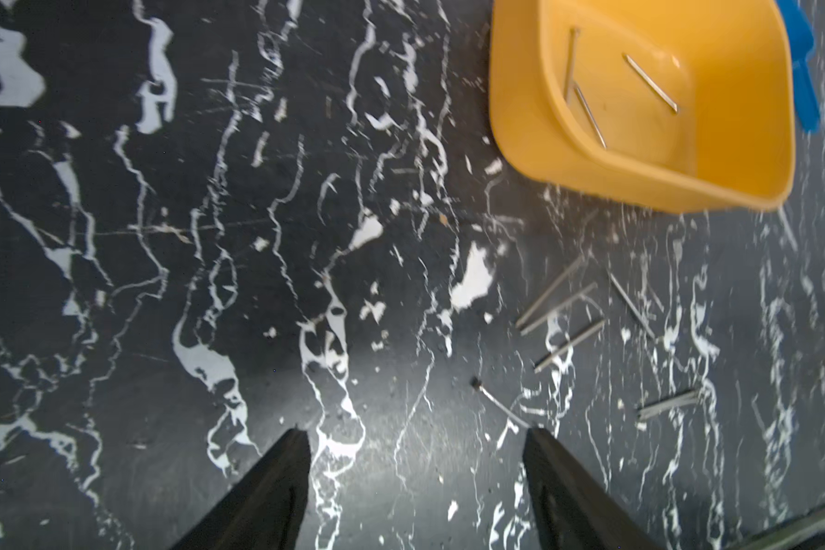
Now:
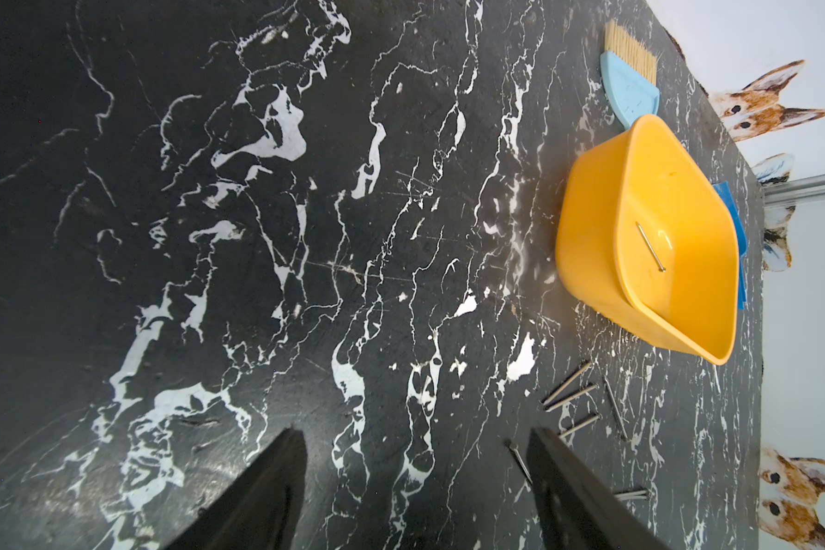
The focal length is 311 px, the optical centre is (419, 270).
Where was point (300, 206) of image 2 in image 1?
[61, 164]
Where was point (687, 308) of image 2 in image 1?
[720, 150]
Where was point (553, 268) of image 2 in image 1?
[495, 151]
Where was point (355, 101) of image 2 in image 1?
[105, 0]
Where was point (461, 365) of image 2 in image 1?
[377, 307]
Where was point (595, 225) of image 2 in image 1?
[521, 62]
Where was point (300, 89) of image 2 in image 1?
[7, 3]
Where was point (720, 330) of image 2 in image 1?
[771, 164]
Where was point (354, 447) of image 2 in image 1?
[240, 438]
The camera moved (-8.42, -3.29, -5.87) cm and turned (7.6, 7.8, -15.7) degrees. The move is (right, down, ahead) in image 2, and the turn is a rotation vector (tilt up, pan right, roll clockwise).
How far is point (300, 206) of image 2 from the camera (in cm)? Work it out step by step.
Match in image 1: (61, 164)
Lens distortion: small
Corrected for the turn = (61, 164) rotated by (-7.6, -7.8, 15.7) degrees = (18, 86)
Parallax in x = 18 − 300 = -282 px
Pixels from centre = 18 − 419 = -401 px
Depth = (focal length × move right − pixels from centre × move ahead) ÷ parallax = (311 × (-8.42) − (-401) × (-5.87)) ÷ (-282) = (-2618.62 − 2353.87) ÷ (-282) = -4972.49 ÷ (-282) = 17.6 cm
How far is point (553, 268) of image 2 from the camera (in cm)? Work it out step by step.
Match in image 1: (495, 151)
Lens distortion: small
Corrected for the turn = (495, 151) rotated by (-7.6, -7.8, 15.7) degrees = (472, 216)
Parallax in x = 472 − 553 = -81 px
Pixels from centre = 472 − 419 = 53 px
Depth = (focal length × move right − pixels from centre × move ahead) ÷ parallax = (311 × (-8.42) − 53 × (-5.87)) ÷ (-81) = (-2618.62 − (-311.11)) ÷ (-81) = -2307.51 ÷ (-81) = 28.5 cm
